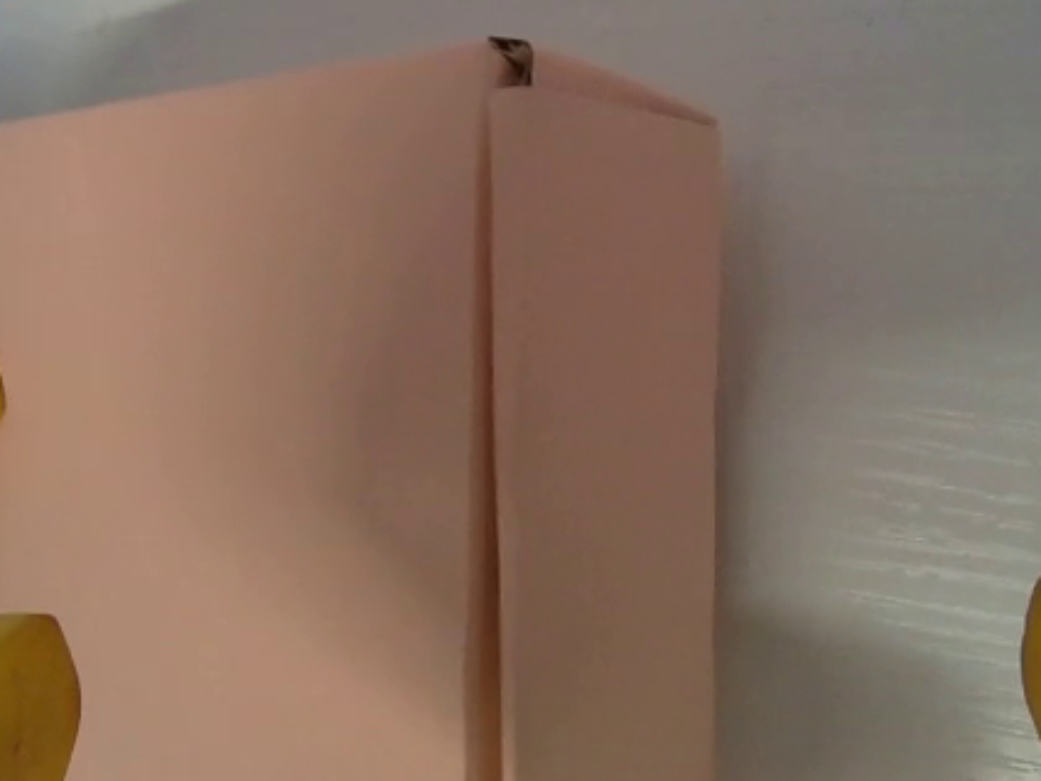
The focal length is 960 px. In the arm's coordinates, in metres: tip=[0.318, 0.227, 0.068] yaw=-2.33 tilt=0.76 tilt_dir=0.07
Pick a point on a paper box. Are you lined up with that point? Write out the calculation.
Paper box: at (347, 467)
Going straight down, the gripper lands at: (537, 630)
Gap right in the image ≈ -0.022 m
Gap up in the image ≈ 0.015 m
Image right, in the arm's axes = (cos(yaw), sin(yaw)) = (cos(-2.33), sin(-2.33)) = (-0.688, -0.725)
Image up, in the arm's axes = (-sin(yaw), cos(yaw)) = (0.725, -0.688)
Move = gap right × image right + gap up × image up = -0.022 × (-0.688, -0.725) + 0.015 × (0.725, -0.688) = (0.026, 0.006) m
Target = tip + move = (0.318, 0.227) + (0.026, 0.006) = (0.344, 0.233) m
Distance to move = √(0.026² + 0.006²) = 0.027 m
Lined up (within 0.02 m)? 0.027 ≥ 0.02, so no
